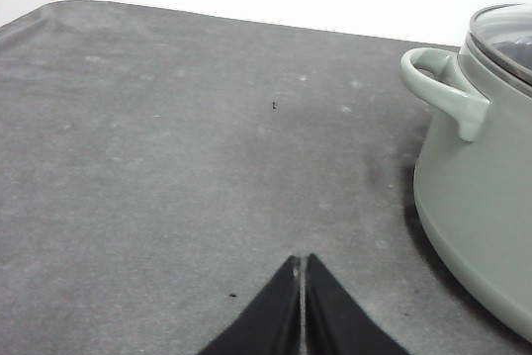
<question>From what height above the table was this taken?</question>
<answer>The camera is at 21.1 centimeters.</answer>
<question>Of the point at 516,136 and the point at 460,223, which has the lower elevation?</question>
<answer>The point at 460,223 is lower.</answer>
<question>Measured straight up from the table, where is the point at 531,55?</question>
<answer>Its height is 11.7 centimeters.</answer>
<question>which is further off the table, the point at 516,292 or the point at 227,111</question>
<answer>It's the point at 516,292.</answer>
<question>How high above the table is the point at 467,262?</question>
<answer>Its height is 3.9 centimeters.</answer>
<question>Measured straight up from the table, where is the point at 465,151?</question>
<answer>Its height is 9.5 centimeters.</answer>
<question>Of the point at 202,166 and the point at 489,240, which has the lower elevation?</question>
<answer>The point at 202,166 is lower.</answer>
